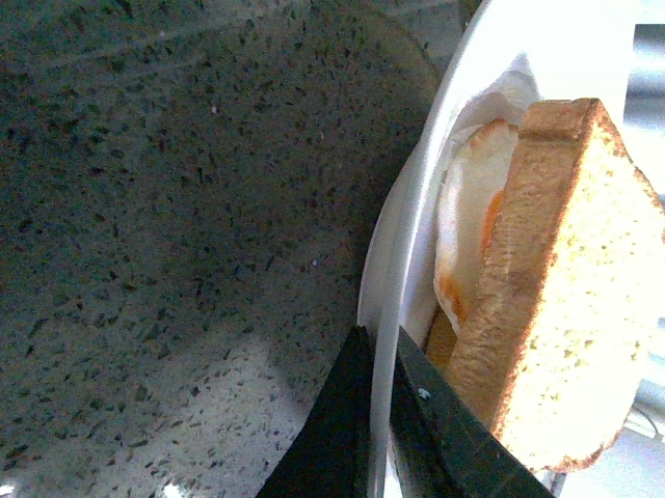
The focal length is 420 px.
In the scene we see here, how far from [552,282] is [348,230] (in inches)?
2.25

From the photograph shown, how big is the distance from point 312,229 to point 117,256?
49 millimetres

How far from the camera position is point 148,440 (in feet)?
0.303

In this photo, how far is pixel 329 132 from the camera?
10.9 cm

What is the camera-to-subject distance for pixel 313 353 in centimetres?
12.5

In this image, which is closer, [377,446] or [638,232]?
[377,446]

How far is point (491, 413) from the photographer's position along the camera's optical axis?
0.358 feet

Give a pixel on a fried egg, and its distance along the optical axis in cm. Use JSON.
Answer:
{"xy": [468, 229], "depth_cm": 13.1}

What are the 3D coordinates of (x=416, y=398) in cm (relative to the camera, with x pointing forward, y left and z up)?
(7.2, -1.5, -2.5)

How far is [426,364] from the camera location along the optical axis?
0.080 metres

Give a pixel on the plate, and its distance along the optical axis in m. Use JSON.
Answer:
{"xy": [416, 208], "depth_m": 0.084}

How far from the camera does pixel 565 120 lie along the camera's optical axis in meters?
0.109

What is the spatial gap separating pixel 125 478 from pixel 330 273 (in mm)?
70

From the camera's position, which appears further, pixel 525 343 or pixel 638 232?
pixel 638 232

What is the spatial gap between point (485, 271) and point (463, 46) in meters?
0.060

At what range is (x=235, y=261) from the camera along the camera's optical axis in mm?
98

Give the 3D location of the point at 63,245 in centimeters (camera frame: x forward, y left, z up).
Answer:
(7.1, 4.6, 0.2)

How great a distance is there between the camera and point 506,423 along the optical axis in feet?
0.367

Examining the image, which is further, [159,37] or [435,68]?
[435,68]
